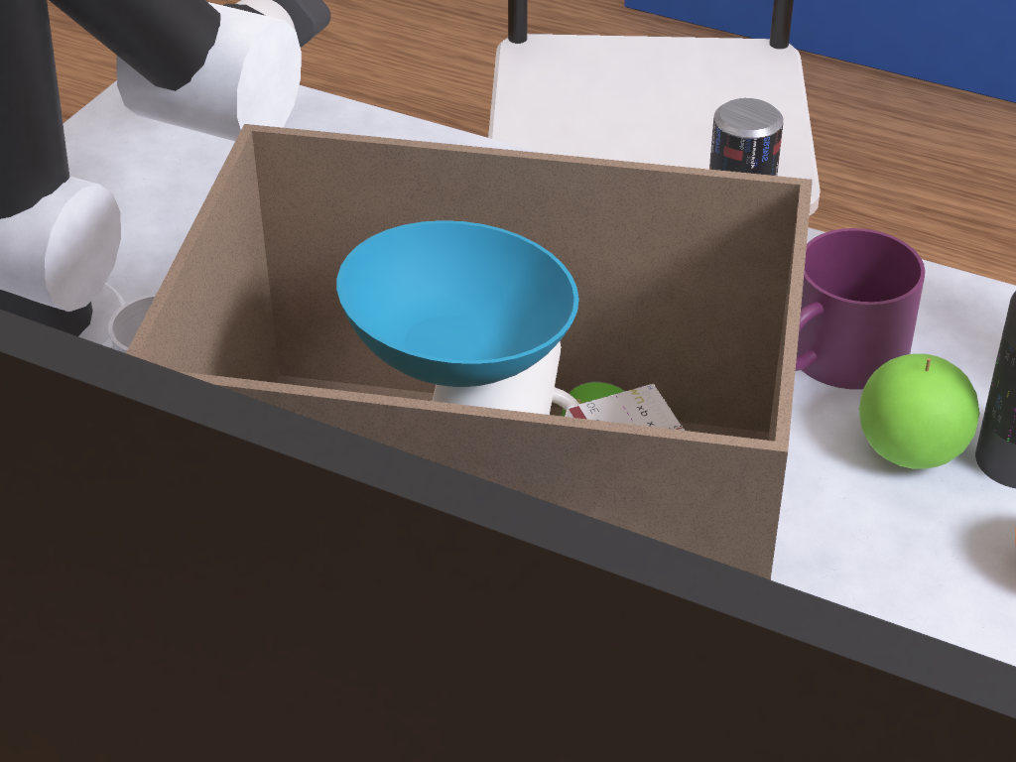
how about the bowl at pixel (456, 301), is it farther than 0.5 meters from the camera Yep
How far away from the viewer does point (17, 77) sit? About 1.21 meters
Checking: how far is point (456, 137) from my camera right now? About 1.61 meters
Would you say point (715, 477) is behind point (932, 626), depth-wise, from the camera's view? Nope
